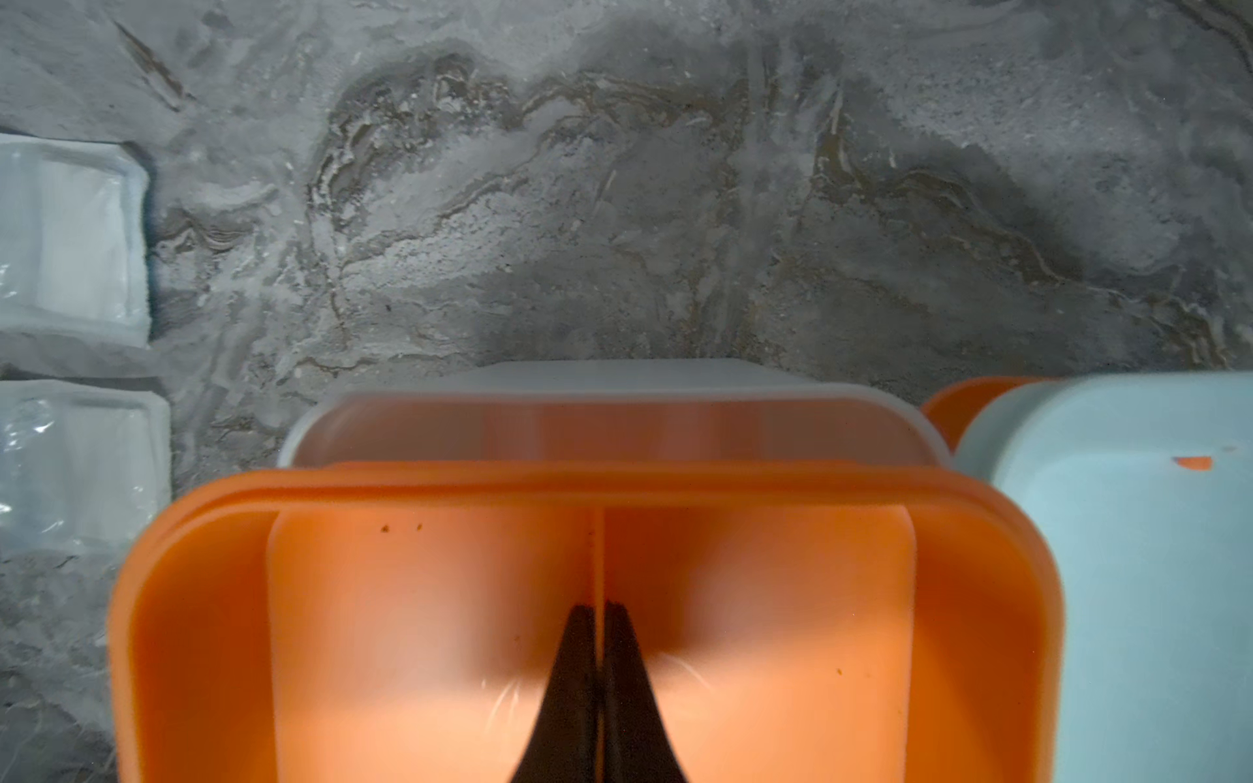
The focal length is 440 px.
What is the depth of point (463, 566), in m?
0.10
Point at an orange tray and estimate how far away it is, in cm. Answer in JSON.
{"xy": [337, 613], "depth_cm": 10.5}
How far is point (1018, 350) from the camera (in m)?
0.21
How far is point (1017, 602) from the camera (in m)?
0.08
